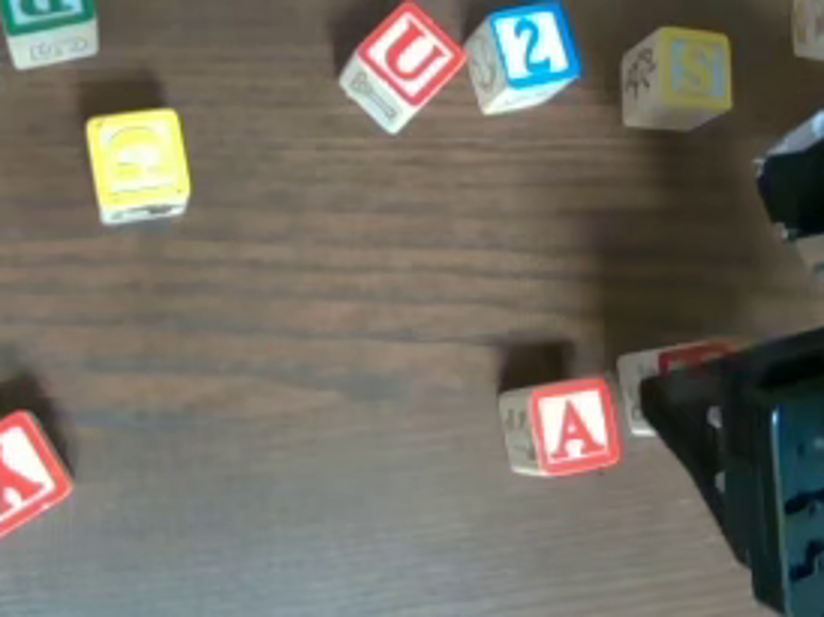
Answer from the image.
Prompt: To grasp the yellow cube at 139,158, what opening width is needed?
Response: 0.029 metres

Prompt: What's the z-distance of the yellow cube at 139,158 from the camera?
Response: 0.321 metres

